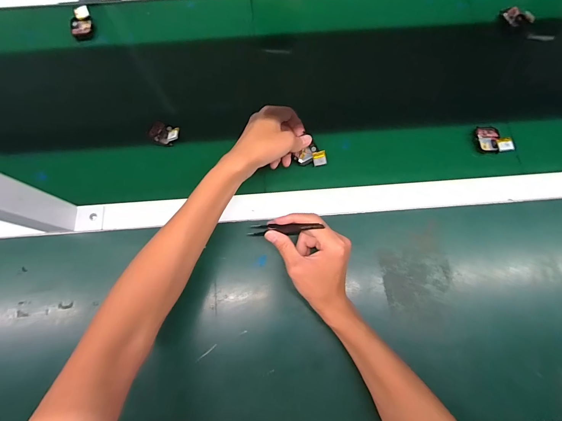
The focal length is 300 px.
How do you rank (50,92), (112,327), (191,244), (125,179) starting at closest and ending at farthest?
1. (112,327)
2. (191,244)
3. (125,179)
4. (50,92)

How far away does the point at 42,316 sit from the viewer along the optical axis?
412mm

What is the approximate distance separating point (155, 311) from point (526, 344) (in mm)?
485

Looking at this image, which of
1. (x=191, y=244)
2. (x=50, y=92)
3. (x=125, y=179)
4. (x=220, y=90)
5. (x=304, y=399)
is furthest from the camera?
(x=220, y=90)

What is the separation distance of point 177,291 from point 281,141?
8.72 inches

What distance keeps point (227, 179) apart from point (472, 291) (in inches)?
14.73

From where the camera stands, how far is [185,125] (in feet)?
2.75

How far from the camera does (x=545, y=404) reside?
1.305 feet

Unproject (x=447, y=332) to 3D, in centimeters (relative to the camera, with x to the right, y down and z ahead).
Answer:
(23.4, 17.2, 41.8)

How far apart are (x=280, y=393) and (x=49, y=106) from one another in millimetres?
610

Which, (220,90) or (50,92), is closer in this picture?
(50,92)

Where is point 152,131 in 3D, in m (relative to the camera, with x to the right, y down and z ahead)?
(-0.206, -0.127, 0.480)

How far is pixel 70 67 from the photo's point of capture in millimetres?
539

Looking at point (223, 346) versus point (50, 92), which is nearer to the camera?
point (223, 346)

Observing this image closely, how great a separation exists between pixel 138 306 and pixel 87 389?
75 mm

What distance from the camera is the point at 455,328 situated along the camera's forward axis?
0.42 meters

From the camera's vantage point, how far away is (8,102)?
49.2 centimetres

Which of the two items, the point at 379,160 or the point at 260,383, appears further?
the point at 379,160

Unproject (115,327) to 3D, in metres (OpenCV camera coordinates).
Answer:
(-0.156, 0.110, 0.281)

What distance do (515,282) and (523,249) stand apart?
5.6 centimetres

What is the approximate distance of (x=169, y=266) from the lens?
31.6 centimetres

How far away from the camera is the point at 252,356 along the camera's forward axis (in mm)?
400

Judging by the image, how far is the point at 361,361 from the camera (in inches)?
14.17
